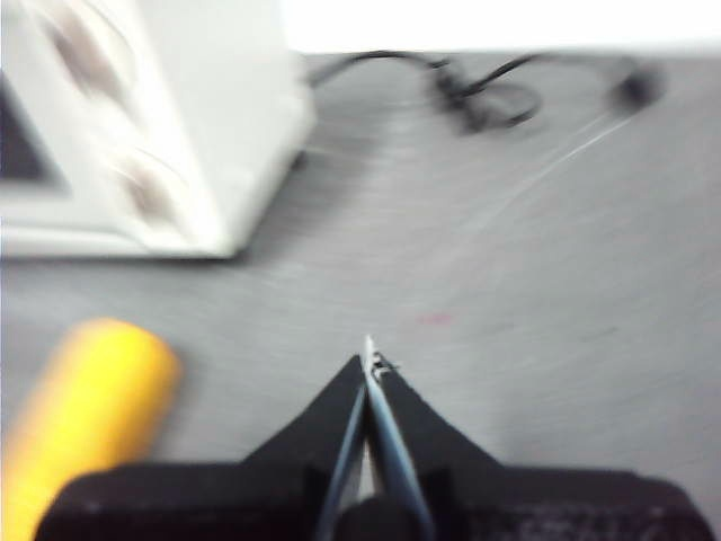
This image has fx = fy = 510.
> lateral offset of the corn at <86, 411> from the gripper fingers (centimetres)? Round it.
Estimate: 13 centimetres left.
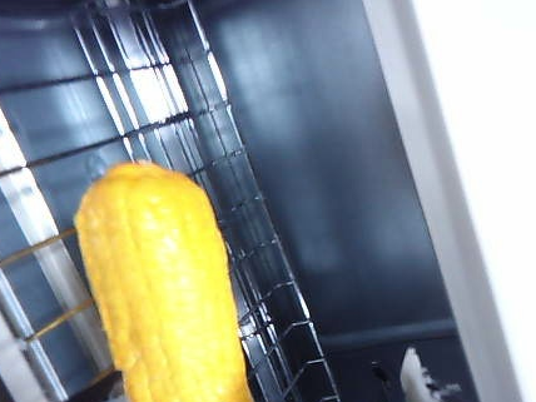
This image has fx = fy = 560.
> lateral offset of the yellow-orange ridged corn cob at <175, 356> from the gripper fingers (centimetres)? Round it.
Estimate: 3 centimetres left.
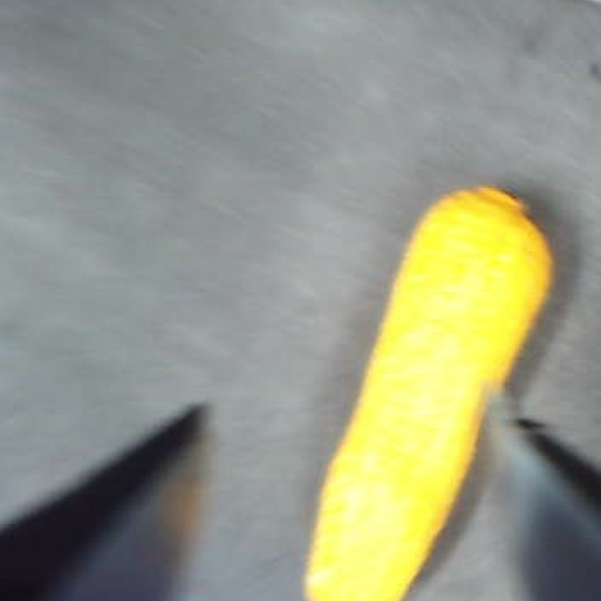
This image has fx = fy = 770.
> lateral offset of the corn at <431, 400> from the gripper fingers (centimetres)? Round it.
Estimate: 2 centimetres right.
